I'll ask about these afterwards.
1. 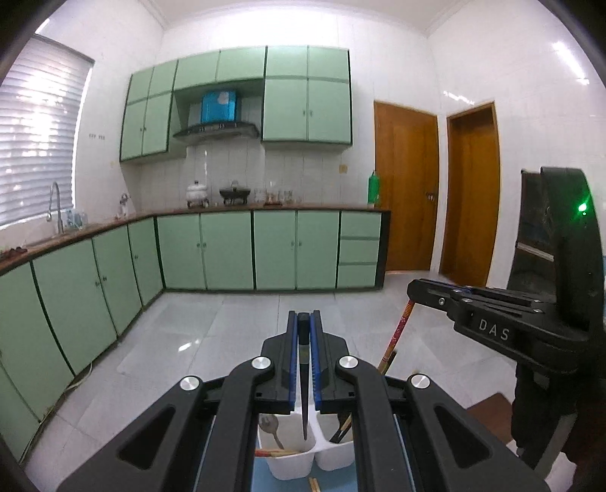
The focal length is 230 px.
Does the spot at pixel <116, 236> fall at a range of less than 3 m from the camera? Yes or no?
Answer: Yes.
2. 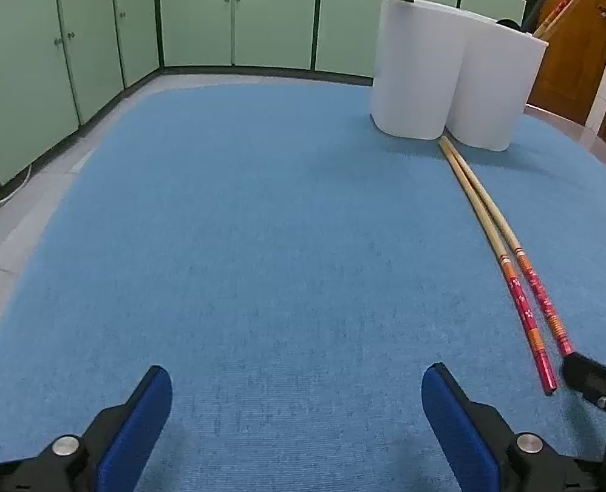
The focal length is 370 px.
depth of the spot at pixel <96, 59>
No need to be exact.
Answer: The range from the camera to the spot at pixel <96, 59> is 1.4 m.
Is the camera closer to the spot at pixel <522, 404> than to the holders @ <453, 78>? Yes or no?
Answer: Yes.
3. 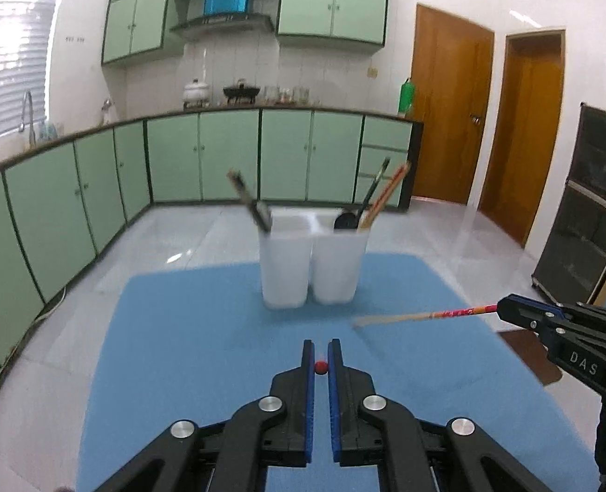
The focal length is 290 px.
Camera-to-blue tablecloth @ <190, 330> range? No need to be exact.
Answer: The image puts the blue tablecloth @ <190, 330> at a depth of 0.4 m.
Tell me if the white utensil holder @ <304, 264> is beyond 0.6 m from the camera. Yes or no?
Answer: No.
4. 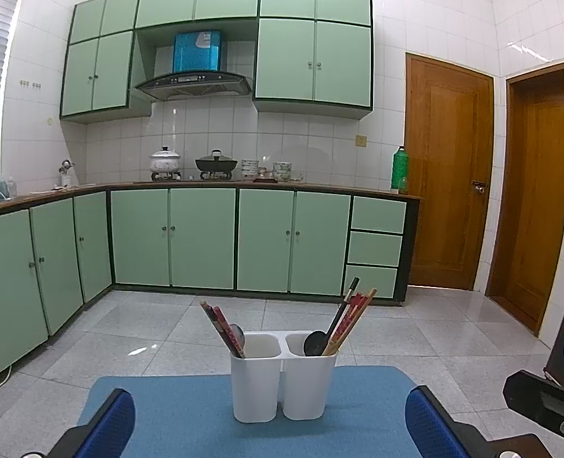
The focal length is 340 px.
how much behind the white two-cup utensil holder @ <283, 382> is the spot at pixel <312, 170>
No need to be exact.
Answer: Taking the white two-cup utensil holder @ <283, 382> as the reference, the spot at pixel <312, 170> is farther away by 2.2 m.
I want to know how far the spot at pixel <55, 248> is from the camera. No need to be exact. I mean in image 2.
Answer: In camera coordinates, the spot at pixel <55, 248> has a depth of 0.2 m.
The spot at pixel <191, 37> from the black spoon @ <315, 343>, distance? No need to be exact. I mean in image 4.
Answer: The black spoon @ <315, 343> lies at a distance from the spot at pixel <191, 37> of about 2.5 m.
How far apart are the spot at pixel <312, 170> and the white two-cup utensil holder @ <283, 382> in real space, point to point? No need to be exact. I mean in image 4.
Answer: Measured point to point, the spot at pixel <312, 170> and the white two-cup utensil holder @ <283, 382> are 2.3 m apart.
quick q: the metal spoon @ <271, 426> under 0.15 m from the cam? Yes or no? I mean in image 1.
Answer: No.
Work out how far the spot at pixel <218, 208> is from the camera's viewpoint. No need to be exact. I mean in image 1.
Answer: The spot at pixel <218, 208> is at a depth of 1.9 m.
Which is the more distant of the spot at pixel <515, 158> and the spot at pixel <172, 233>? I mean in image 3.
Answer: In terms of distance to the camera, between the spot at pixel <515, 158> and the spot at pixel <172, 233> the larger belongs to the spot at pixel <515, 158>.
